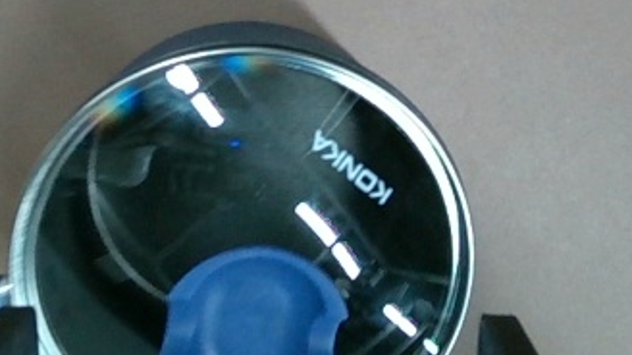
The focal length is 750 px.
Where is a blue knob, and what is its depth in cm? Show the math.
Pixel: (255, 315)
Edge pixels: (168, 322), (333, 352)
Span in the image = sqrt((333 - 168)^2 + (352 - 322)^2) = 168 px
True span: about 5.2 cm
Depth = focal length * true span / span in the image = 750 * 5.2 / 168 = 23.2 cm
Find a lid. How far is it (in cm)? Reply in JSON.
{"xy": [243, 253], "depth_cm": 21.9}
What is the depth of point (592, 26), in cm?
35.7
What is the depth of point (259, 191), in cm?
30.2
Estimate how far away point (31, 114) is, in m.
0.34
